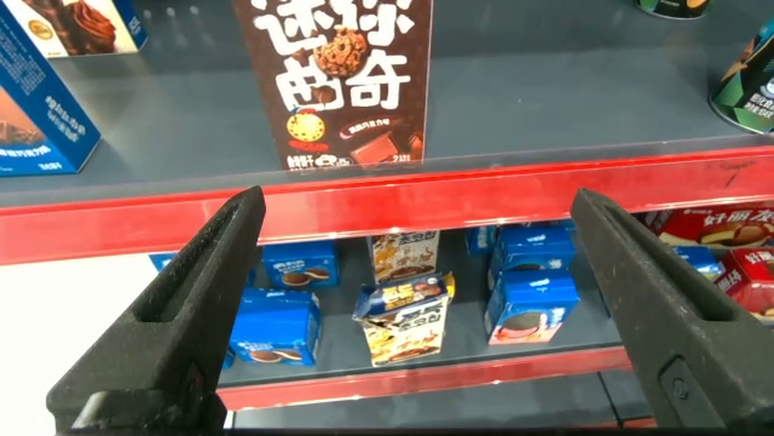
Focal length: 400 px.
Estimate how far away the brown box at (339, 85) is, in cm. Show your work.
True size ~ 9.0 cm
Edge pixels: (259, 85), (428, 85)
Apparent size = 428 - 259 = 169 px
Depth = focal length * true size / apparent size = 400 * 9.0 / 169 = 21.3 cm
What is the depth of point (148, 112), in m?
0.300
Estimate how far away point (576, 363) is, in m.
0.610
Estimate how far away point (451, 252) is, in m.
0.709
